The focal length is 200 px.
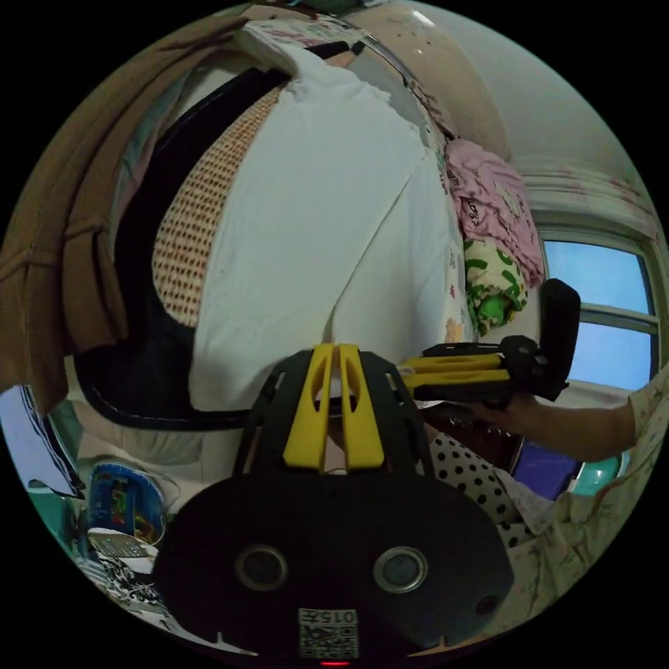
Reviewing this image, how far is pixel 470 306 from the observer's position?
3.538 feet

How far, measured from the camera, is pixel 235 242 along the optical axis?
0.172 m

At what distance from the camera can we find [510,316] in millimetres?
1217

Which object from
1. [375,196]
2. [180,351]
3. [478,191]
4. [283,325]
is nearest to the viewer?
[180,351]

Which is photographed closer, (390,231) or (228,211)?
(228,211)

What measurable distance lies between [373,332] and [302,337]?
0.143 meters

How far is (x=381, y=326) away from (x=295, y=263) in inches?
7.78

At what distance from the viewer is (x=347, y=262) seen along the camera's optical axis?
11.03 inches

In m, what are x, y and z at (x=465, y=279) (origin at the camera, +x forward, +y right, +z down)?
(0.979, 0.764, -0.366)

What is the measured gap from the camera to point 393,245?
0.360 metres

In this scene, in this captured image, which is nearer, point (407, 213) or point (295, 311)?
point (295, 311)

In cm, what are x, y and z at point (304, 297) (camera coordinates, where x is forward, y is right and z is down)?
(23.9, -4.0, -5.5)

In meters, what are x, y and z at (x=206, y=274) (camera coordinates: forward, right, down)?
(0.159, -0.126, -0.065)

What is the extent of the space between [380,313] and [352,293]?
0.081 m

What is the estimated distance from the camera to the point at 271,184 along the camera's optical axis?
183 millimetres

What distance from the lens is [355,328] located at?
0.997 feet

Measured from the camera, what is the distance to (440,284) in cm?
58.5

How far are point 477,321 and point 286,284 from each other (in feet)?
5.031

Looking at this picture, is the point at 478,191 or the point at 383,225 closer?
the point at 383,225

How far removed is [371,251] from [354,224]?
5.7cm

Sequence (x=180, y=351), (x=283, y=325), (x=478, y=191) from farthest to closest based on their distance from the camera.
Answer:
(x=478, y=191) > (x=283, y=325) > (x=180, y=351)

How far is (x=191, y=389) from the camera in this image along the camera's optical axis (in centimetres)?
15.8

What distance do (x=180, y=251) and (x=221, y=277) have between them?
51 millimetres
